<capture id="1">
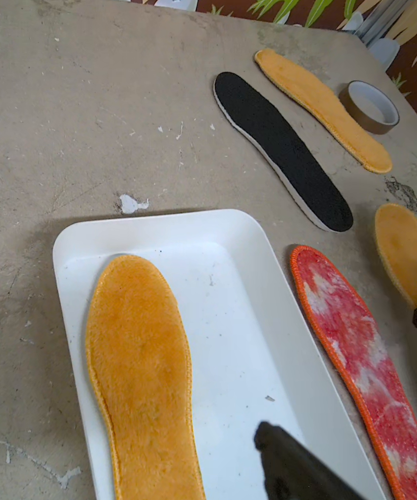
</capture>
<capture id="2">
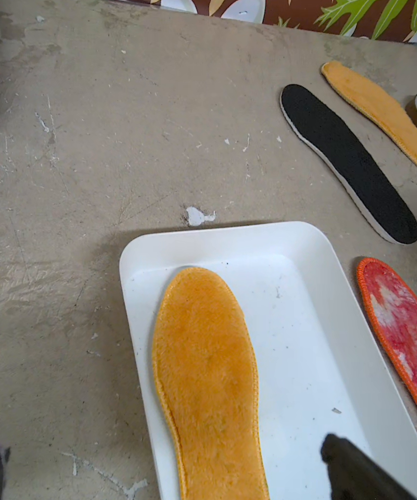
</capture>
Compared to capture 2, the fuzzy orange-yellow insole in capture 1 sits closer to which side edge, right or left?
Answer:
left
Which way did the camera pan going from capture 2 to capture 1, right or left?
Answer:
right
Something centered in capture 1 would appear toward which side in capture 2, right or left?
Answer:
right
